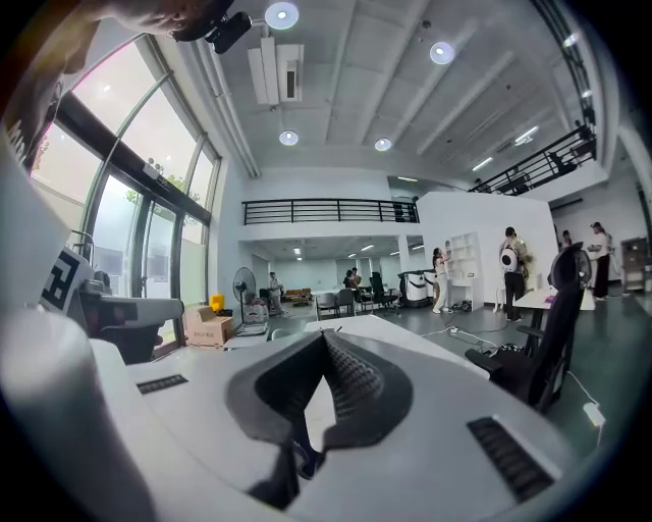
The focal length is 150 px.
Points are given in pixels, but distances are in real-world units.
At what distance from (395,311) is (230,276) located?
4.487 m

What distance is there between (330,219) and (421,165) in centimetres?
465.8

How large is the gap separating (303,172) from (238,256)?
136.77 inches

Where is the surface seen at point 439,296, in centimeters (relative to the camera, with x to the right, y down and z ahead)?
(289.3, 97.1, 332.2)

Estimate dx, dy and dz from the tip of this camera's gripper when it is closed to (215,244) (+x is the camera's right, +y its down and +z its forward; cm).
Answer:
(-250.8, -36.8, 295.5)

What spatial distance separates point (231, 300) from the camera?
3523mm

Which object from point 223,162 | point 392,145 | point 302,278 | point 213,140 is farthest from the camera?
point 302,278

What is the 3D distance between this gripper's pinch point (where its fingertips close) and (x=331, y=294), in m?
3.583

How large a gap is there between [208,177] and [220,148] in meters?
0.844

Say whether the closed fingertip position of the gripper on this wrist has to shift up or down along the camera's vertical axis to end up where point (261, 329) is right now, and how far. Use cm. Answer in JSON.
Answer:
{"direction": "down", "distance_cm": 128.0}

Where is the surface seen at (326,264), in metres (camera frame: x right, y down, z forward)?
(0.038, 0.321, 7.447)

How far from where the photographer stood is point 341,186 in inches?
196.98

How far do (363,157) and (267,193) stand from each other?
3.728 metres

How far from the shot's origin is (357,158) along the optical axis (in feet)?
16.597

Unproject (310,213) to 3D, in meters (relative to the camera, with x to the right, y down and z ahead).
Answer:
(-0.493, -1.412, 4.759)

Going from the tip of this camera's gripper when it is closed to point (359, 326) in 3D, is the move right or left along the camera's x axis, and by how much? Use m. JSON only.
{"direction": "right", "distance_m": 0.258}

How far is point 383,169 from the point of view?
511.9cm

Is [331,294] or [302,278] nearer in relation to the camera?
[331,294]

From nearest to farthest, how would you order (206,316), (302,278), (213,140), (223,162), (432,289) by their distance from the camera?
(206,316)
(213,140)
(223,162)
(432,289)
(302,278)

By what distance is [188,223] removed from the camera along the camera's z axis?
2.612 metres

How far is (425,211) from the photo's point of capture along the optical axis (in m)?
4.504

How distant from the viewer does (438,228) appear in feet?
13.154

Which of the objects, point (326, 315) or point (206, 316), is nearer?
point (206, 316)

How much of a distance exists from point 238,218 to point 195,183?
161.6 cm

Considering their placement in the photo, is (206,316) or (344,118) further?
(344,118)

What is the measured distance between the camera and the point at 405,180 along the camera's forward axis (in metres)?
6.338

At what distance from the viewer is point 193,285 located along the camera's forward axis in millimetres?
2594
